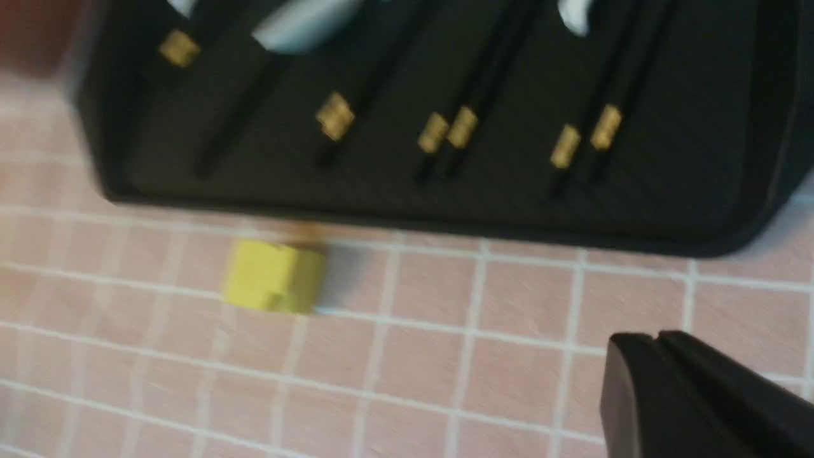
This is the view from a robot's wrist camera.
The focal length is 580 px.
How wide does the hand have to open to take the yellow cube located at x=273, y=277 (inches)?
1.4 inches
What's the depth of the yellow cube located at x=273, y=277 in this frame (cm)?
30.5 centimetres
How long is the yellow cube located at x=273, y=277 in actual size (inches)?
2.1 inches
